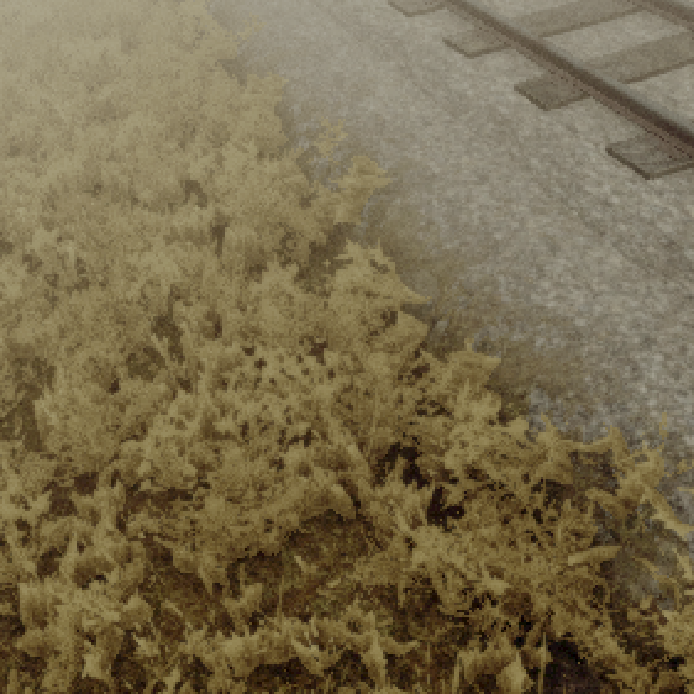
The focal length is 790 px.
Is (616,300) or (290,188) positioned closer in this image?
(616,300)

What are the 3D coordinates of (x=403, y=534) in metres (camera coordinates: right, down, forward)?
(0.27, 1.02, 4.68)

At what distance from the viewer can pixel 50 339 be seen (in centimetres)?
591

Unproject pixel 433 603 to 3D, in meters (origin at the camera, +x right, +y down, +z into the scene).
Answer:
(0.43, 1.37, 4.68)

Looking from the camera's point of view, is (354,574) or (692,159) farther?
(692,159)

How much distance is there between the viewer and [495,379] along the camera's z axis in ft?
17.8

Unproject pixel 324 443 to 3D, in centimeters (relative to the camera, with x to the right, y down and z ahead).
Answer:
(-17, 57, 502)

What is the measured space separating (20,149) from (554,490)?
21.2 feet

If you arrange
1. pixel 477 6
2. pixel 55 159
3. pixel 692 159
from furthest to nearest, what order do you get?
pixel 477 6 > pixel 55 159 > pixel 692 159

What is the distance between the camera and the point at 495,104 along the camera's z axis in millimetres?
7161

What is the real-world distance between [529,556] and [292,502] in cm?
128

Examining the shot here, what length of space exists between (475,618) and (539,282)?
2.31 m

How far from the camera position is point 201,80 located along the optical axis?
849 centimetres

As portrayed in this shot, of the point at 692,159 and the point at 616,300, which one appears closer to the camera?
the point at 616,300

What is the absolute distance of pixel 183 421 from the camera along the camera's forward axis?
16.3ft

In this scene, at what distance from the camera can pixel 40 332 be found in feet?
19.3

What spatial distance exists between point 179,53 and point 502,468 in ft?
20.9

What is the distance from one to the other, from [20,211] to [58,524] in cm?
335

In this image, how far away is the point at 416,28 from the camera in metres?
8.34

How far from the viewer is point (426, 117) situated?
288 inches

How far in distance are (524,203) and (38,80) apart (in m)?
6.23

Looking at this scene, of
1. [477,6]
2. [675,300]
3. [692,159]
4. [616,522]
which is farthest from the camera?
[477,6]

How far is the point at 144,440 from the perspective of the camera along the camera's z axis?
4850 mm
